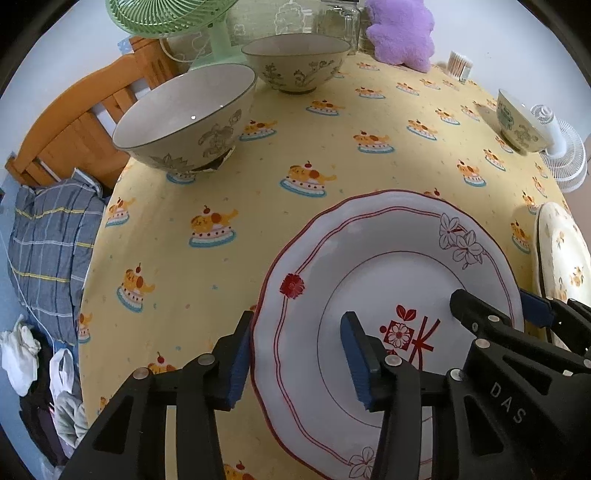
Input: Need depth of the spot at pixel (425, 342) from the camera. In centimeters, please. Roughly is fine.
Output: 12 cm
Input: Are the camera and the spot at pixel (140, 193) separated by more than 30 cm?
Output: no
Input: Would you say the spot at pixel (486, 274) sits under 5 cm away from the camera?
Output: no
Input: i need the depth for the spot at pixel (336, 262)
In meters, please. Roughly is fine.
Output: 0.12 m
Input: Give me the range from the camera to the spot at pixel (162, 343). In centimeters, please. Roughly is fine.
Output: 13 cm
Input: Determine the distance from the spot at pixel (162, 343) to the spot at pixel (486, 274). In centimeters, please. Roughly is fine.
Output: 22 cm
